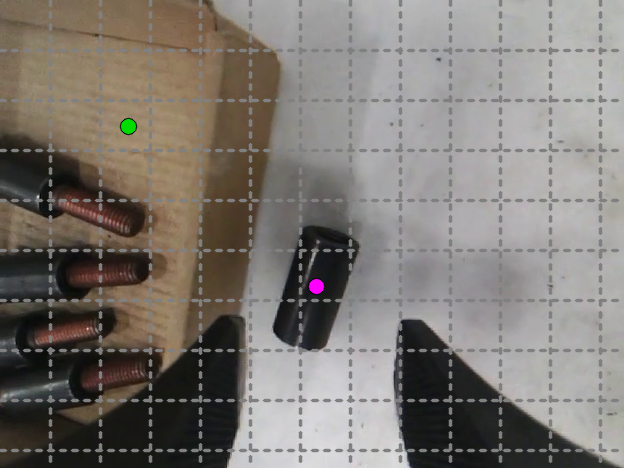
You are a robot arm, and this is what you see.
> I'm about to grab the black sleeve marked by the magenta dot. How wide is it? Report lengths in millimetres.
roughly 17 mm
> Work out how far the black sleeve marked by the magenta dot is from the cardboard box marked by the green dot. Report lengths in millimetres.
Straight line: 87 mm.
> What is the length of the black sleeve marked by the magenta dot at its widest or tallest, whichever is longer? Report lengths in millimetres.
Estimated 36 mm.
